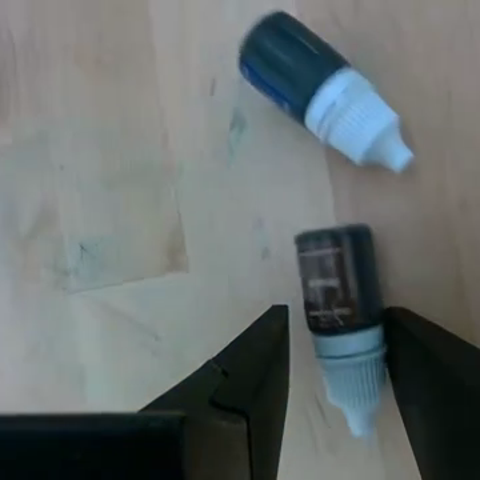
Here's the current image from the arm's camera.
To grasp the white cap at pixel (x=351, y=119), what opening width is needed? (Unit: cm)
1.4 centimetres.
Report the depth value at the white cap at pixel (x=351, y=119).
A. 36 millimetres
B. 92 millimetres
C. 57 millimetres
B.
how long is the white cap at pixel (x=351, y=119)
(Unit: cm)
2.5 centimetres.
